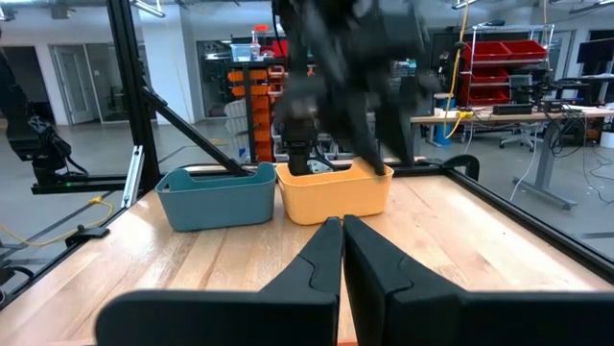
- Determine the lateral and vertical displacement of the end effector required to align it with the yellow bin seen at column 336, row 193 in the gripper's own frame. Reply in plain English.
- The alignment correction needed for the yellow bin seen at column 336, row 193 in the gripper's frame is 0.036 m right and 0.167 m down.
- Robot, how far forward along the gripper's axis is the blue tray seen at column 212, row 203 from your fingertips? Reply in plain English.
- Ignoring sideways offset, the blue tray seen at column 212, row 203 is ahead of the fingertips along the tool axis by 0.370 m.
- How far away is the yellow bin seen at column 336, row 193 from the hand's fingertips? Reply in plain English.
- The distance separating the yellow bin seen at column 336, row 193 from the fingertips is 0.435 m.
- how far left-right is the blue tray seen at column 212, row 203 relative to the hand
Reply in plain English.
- The lateral move that lines the hand up with the blue tray seen at column 212, row 203 is 0.172 m left.
